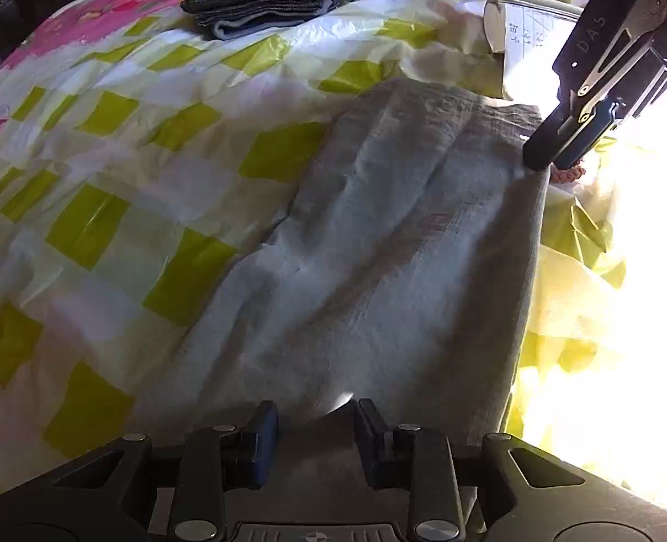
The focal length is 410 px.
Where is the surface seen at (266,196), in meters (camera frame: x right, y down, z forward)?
(-0.042, -0.048, 0.260)

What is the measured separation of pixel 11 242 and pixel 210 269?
0.203m

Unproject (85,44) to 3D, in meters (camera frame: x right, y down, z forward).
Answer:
(-0.432, -0.419, 0.560)

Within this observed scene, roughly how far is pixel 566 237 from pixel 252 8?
0.418 m

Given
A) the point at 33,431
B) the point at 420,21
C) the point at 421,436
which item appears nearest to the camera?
the point at 421,436

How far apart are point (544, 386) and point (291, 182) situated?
0.191 metres

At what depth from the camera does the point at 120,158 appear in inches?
11.87

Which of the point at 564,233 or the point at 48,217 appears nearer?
the point at 564,233

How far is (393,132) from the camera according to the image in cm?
24.0

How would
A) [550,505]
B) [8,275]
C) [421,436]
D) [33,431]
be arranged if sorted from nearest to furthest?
[550,505] < [421,436] < [33,431] < [8,275]

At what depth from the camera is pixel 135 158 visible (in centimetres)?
29.8

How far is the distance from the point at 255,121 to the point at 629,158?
283 mm

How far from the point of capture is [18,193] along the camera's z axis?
0.312 meters

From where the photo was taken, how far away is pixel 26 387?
7.78 inches

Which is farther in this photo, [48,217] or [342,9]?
[342,9]

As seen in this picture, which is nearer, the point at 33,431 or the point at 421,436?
the point at 421,436

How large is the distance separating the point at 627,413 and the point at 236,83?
0.369m

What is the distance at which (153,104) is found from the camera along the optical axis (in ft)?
1.118

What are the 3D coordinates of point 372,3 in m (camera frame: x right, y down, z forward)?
(0.048, -0.316, 0.409)

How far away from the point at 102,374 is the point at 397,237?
0.175 m

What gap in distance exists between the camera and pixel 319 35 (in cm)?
36.6

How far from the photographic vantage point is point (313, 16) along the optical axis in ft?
1.372

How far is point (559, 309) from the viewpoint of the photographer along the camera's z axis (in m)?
0.182
